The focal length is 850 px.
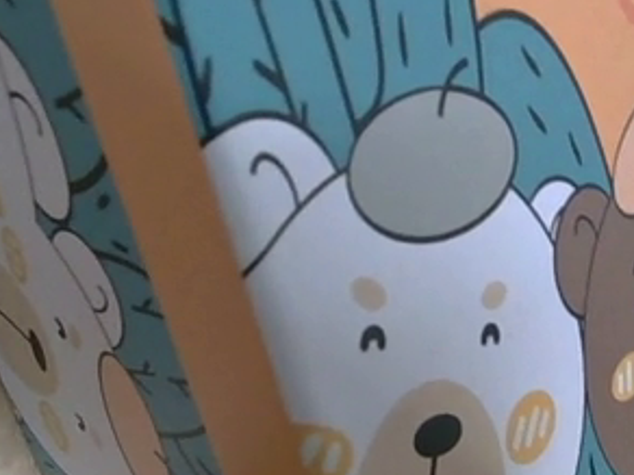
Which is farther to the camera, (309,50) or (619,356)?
(619,356)

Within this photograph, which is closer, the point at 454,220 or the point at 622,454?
the point at 454,220

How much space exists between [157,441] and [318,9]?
0.05 metres

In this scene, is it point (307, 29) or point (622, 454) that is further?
point (622, 454)

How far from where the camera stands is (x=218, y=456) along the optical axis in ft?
0.25

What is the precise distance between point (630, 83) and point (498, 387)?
0.129 feet

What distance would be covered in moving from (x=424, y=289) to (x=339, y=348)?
11mm

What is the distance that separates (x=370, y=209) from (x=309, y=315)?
0.01 metres

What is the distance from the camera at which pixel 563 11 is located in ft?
0.28

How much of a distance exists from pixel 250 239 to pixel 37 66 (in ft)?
0.08

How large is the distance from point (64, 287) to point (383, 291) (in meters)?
0.04

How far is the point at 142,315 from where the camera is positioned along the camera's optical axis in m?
0.08

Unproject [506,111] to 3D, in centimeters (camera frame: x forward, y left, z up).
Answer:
(8.0, -1.8, 1.2)

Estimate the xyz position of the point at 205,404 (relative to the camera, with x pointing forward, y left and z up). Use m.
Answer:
(0.074, 0.010, -0.015)

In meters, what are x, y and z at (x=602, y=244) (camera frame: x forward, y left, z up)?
(0.094, -0.032, -0.001)

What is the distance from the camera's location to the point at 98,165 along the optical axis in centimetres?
7.0

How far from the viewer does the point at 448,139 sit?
7.5 cm

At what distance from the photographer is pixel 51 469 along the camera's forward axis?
4.79 inches

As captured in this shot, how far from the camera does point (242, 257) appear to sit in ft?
0.20

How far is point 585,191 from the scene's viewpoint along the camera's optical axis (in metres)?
0.09

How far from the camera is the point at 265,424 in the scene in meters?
0.07
